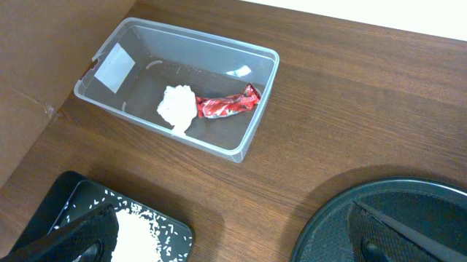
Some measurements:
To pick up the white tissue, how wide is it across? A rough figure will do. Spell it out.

Seven centimetres.

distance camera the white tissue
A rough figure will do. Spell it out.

Forty-four centimetres.

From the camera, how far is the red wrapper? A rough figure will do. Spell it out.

Forty-three centimetres.

